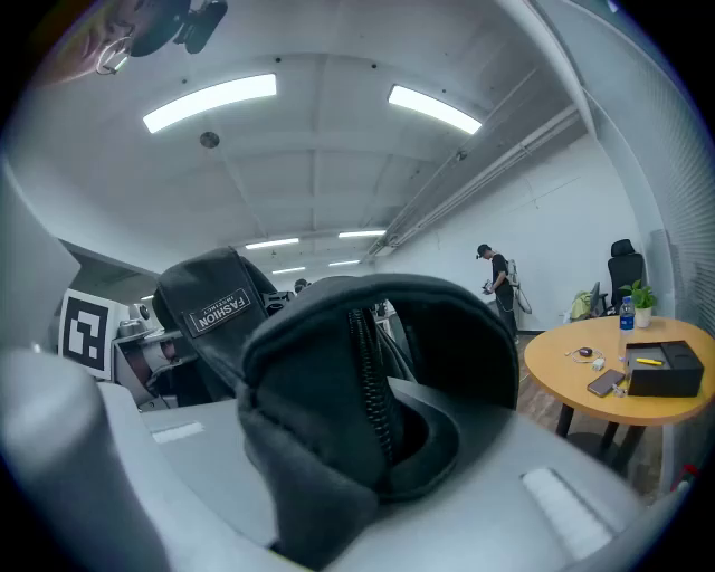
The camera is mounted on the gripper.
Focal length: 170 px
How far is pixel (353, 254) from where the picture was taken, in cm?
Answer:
Somewhere near 712.6 cm.
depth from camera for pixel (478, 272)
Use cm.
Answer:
About 313.9 cm from the camera.
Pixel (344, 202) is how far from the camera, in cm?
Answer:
407.5 cm from the camera.
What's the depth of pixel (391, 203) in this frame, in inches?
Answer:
168.4 in.
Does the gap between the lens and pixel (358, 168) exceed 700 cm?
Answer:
No
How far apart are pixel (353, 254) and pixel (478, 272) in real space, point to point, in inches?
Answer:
Looks like 195.0 in.
